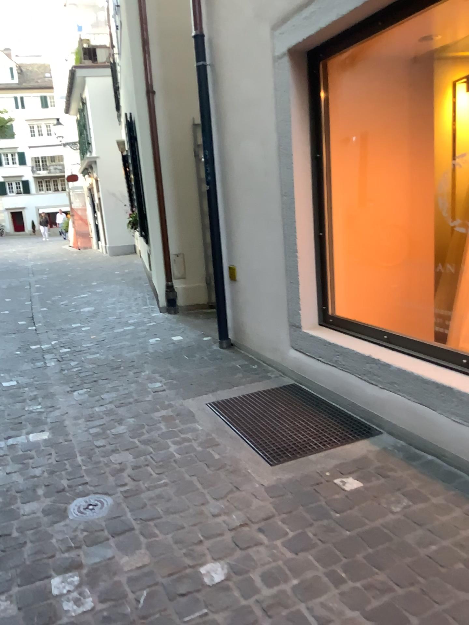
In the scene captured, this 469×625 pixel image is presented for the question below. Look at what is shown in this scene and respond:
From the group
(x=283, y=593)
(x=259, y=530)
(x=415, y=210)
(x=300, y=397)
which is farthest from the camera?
(x=415, y=210)

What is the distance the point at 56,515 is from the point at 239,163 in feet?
8.80

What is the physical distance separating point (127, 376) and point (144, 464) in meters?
1.46

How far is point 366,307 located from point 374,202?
2.29 ft

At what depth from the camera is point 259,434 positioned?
278 centimetres

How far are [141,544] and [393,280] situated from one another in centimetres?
242

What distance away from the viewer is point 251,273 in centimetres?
394

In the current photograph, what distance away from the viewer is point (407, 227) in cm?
356

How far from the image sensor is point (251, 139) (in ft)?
11.8

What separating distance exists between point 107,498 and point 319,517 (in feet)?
3.00

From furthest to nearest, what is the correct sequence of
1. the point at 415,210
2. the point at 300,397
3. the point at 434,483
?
the point at 415,210
the point at 300,397
the point at 434,483

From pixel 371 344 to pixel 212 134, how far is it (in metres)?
2.26

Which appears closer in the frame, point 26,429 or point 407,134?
point 26,429

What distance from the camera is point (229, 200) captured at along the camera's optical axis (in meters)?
4.10

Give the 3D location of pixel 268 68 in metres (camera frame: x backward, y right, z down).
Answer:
(-3.24, 0.22, -1.48)

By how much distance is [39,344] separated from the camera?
16.4 feet

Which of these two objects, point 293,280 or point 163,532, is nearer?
point 163,532

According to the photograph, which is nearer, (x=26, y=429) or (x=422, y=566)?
(x=422, y=566)

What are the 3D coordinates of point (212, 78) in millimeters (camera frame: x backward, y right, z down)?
(-4160, -168, -1824)

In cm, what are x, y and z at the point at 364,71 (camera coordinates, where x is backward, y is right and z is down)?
(-321, 81, -145)

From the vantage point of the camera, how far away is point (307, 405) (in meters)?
3.15

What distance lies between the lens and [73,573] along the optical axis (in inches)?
70.5

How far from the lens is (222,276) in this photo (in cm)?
438
